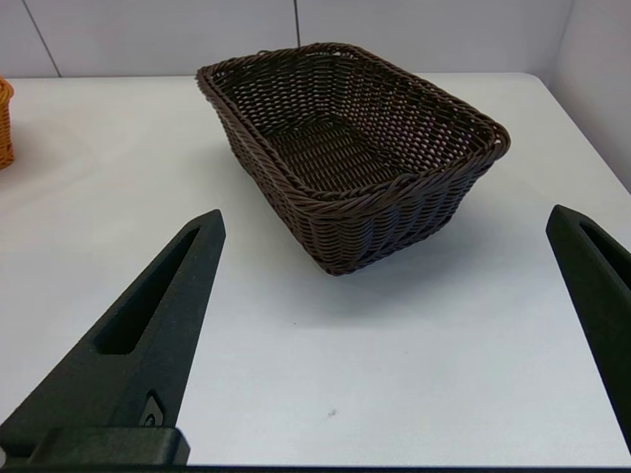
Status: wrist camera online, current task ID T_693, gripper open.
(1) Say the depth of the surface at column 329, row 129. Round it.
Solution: approximately 0.54 metres
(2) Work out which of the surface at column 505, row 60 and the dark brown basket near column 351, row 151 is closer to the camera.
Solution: the dark brown basket near column 351, row 151
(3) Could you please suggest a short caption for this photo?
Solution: Empty dark brown basket on white surface
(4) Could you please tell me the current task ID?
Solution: The current task ID is T_693.
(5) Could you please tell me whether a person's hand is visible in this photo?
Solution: No, none is visible
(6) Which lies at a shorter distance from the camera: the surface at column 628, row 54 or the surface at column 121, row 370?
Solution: the surface at column 121, row 370
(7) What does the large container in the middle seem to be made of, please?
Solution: Woven wicker or wicker-like plastic
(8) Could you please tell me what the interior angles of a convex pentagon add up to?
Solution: The interior angles of a convex pentagon add up to 540 degrees.
